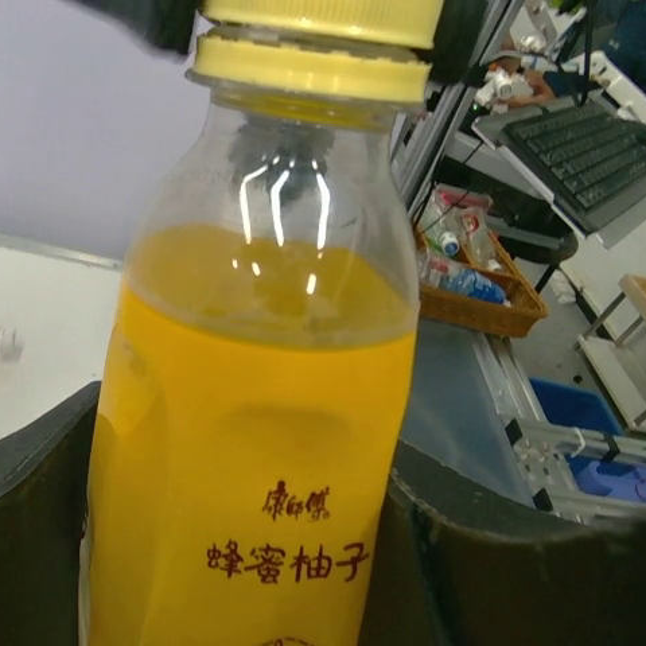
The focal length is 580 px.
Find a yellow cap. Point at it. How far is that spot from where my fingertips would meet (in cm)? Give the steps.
Where the fingertips would meet: pixel (217, 396), depth ~ 14.9 cm
Yellow cap: pixel (277, 66), depth ~ 7.1 cm
Ahead = object depth - fingertip depth = 7.1 - 14.9 = -7.8 cm
Right of the fingertips ~ 1.0 cm
Down from the fingertips ~ -4.9 cm
Straight-line distance = sqrt(ahead**2 + right**2 + down**2) = sqrt((-7.8)**2 + 1.0**2 + (-4.9)**2) = 9.3 cm
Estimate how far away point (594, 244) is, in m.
2.756
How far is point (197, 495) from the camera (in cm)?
8.2
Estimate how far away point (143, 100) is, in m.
0.793
